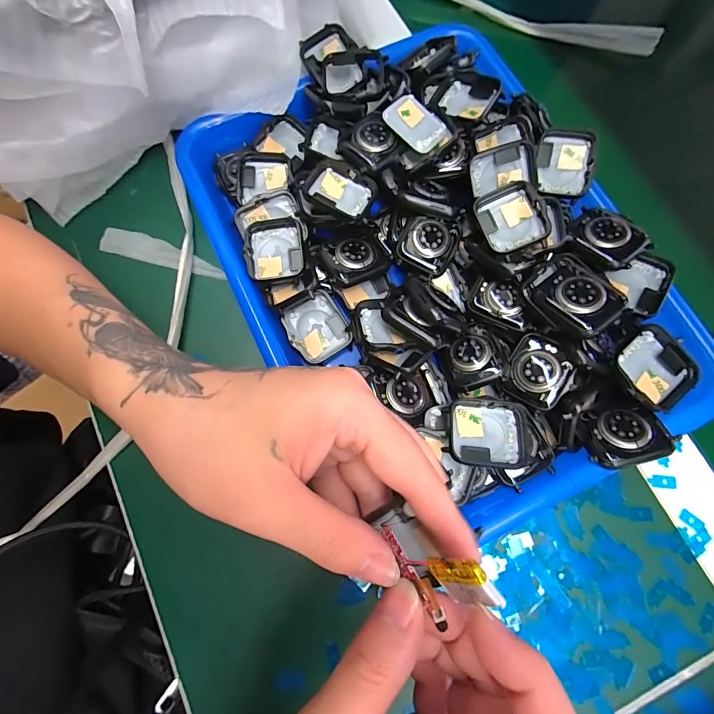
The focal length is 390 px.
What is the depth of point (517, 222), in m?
0.237
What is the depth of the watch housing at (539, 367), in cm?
23.0
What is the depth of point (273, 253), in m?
0.253
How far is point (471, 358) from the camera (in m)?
0.238
